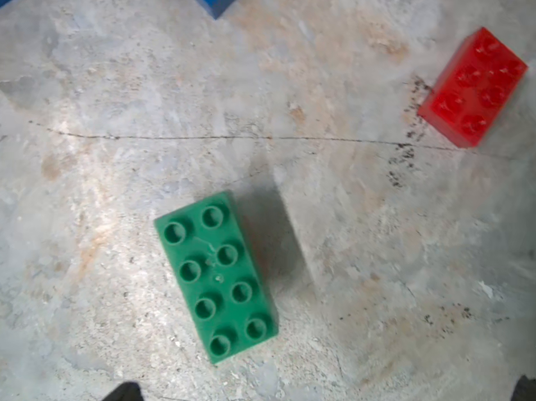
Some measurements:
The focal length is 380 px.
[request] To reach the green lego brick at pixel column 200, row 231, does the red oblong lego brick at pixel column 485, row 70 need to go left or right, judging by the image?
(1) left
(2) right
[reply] (1)
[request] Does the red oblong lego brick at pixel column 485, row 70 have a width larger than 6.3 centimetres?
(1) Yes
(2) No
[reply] (2)
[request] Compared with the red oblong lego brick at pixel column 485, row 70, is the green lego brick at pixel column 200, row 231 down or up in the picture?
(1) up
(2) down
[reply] (2)
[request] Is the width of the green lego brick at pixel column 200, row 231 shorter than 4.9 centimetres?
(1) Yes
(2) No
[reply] (1)
